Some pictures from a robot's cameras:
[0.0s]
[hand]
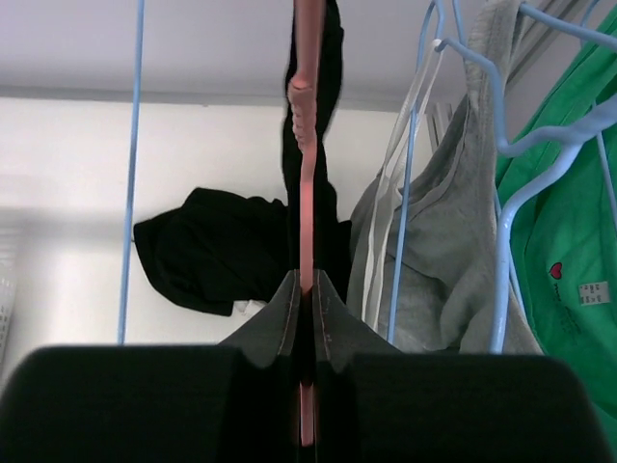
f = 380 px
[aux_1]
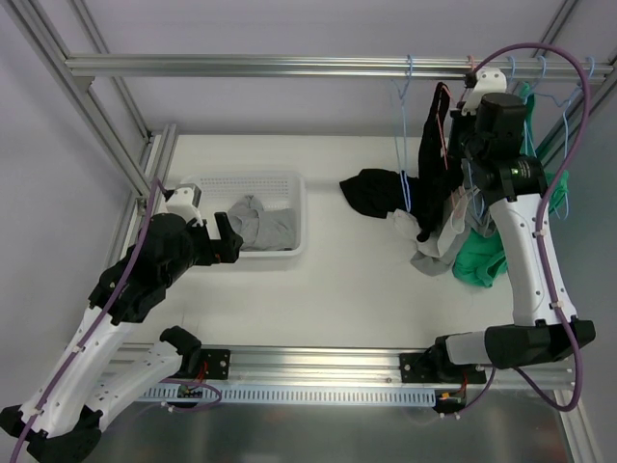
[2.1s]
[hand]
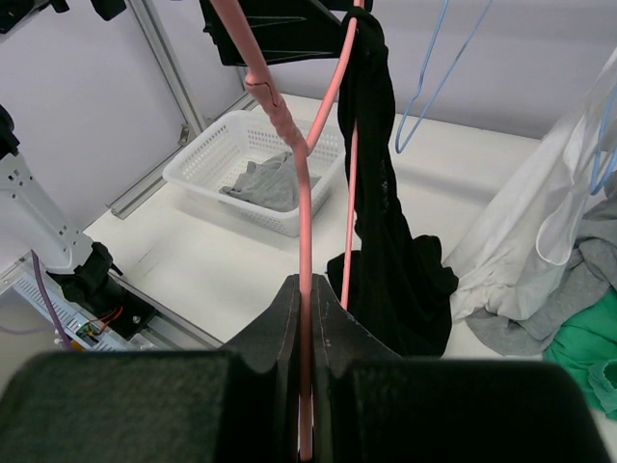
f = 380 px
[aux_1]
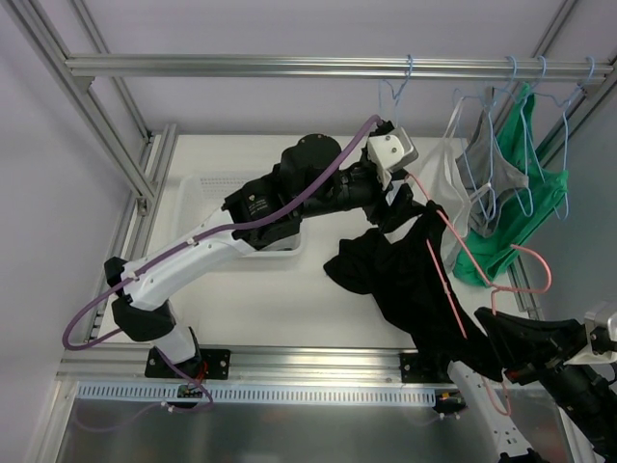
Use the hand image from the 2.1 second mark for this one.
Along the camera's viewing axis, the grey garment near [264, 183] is 740 mm out.
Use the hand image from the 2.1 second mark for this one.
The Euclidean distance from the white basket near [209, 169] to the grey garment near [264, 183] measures 203 mm.
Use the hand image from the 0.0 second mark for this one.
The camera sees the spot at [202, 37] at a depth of 516 mm.
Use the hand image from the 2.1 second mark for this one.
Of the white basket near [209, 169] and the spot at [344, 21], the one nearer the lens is the spot at [344, 21].
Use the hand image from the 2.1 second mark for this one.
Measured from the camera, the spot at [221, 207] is 835 mm away.
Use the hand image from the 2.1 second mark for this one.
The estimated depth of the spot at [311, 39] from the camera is 233 mm.
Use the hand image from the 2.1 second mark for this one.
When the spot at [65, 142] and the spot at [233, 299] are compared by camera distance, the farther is the spot at [65, 142].
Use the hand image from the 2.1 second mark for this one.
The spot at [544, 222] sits 417 mm from the camera.
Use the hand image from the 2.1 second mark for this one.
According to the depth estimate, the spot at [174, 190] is 909 mm from the camera.
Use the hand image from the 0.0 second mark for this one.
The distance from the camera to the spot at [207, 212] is 510 mm.
